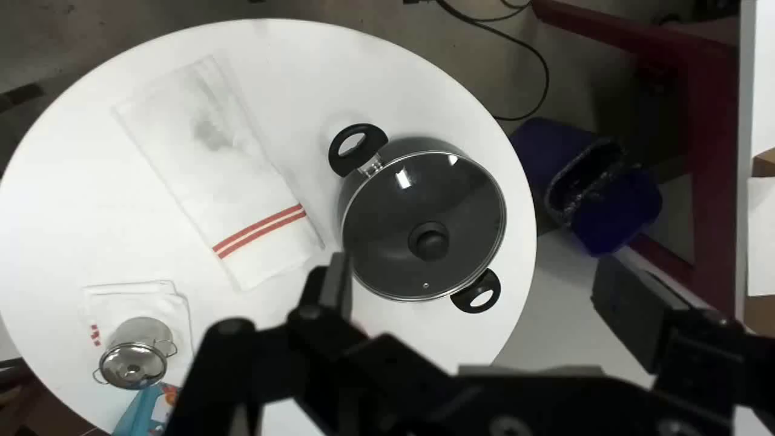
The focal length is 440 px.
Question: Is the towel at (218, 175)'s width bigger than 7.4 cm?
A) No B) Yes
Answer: B

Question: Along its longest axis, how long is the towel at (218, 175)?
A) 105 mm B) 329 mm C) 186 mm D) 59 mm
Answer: B

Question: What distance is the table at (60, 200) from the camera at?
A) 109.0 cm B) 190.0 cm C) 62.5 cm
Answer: C

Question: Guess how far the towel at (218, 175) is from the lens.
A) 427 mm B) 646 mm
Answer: B

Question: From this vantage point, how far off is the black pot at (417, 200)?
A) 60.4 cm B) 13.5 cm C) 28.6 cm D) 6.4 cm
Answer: A

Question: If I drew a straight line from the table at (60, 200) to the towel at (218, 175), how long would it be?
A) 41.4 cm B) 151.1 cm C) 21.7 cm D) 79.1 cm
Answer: C

